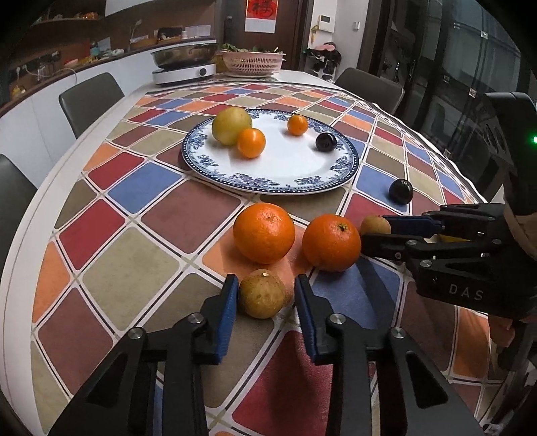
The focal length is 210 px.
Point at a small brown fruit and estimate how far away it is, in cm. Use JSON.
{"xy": [262, 293], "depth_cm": 10.3}
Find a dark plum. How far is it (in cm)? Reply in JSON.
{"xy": [326, 142], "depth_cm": 23.5}
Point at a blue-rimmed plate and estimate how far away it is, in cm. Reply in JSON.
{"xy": [279, 181], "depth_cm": 18.6}
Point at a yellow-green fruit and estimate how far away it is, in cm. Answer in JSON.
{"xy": [232, 125], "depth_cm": 20.8}
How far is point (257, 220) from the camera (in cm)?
12.3
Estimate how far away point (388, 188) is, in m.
0.217
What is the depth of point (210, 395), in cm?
8.3
